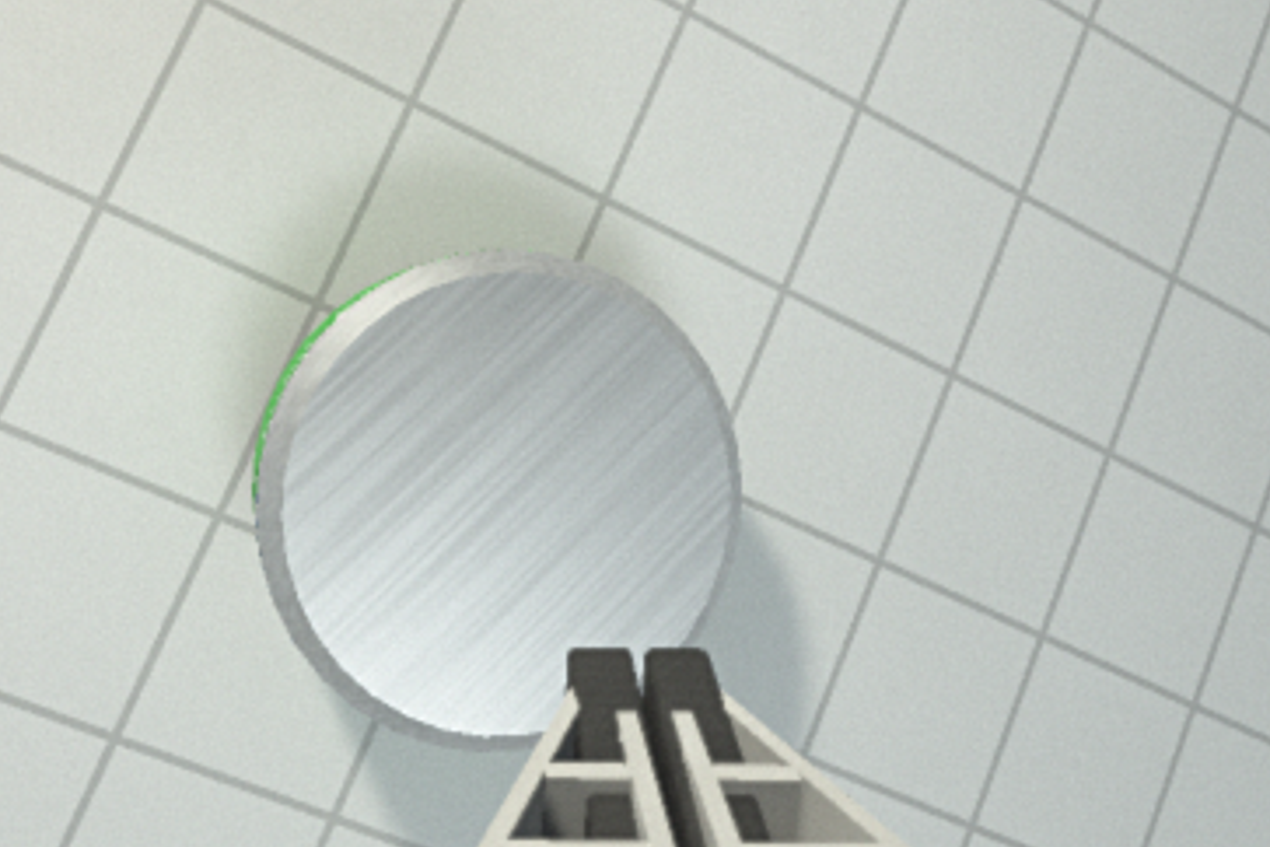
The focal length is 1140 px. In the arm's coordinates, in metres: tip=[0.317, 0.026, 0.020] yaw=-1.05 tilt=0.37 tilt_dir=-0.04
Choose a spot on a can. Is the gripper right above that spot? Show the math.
Can: pixel (491, 491)
Where the gripper would land: (453, 535)
Error right in the picture ≈ 0.006 m
Error up in the picture ≈ 0.007 m
Picture right, in the arm's axes = (cos(yaw), sin(yaw)) = (cos(-1.05), sin(-1.05)) = (0.498, -0.867)
Picture up, in the arm's axes = (-sin(yaw), cos(yaw)) = (0.867, 0.498)
Move = error right × picture right + error up × picture up = 0.006 × (0.498, -0.867) + 0.007 × (0.867, 0.498) = (0.009, -0.002) m
Target = tip + move = (0.317, 0.026) + (0.009, -0.002) = (0.326, 0.024) m
Length of the move = √(0.009² + (-0.002)²) = 0.009 m
Lined up (within 0.02 m)? 0.009 < 0.02, so yes
